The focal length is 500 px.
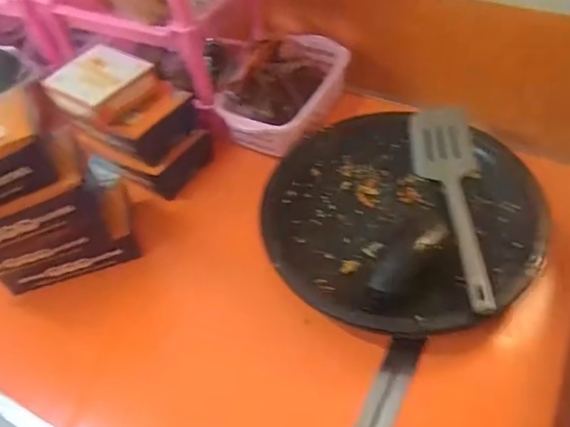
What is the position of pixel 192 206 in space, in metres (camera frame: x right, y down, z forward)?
(-0.138, -0.011, 0.752)

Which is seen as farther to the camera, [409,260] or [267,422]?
[267,422]

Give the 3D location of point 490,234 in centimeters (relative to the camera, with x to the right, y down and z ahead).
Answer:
(25.0, 2.5, 61.0)

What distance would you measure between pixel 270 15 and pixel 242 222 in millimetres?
362

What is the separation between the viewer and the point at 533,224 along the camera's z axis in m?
0.590

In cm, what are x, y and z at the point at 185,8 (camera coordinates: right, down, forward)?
(-13.2, -27.1, 66.5)

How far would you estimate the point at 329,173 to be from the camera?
708 millimetres

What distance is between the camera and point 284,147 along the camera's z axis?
73.4cm

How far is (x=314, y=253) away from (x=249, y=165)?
0.634 feet

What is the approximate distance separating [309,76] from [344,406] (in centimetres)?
50.4

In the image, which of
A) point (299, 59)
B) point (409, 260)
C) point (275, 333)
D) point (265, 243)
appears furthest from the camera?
point (299, 59)

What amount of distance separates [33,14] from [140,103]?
273mm

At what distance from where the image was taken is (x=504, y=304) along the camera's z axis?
548 mm

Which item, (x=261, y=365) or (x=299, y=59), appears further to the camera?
(x=299, y=59)

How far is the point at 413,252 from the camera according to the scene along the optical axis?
547 millimetres

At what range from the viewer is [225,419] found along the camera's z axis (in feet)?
2.164

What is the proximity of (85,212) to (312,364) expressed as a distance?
1.178 ft

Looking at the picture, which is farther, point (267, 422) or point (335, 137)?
point (335, 137)

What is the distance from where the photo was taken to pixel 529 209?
0.599 meters

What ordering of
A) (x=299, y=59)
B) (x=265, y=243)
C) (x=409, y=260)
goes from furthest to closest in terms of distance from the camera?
(x=299, y=59) → (x=265, y=243) → (x=409, y=260)

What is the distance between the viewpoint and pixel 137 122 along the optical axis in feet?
2.307

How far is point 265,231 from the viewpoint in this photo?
2.115 ft

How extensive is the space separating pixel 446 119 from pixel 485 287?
26.5 centimetres
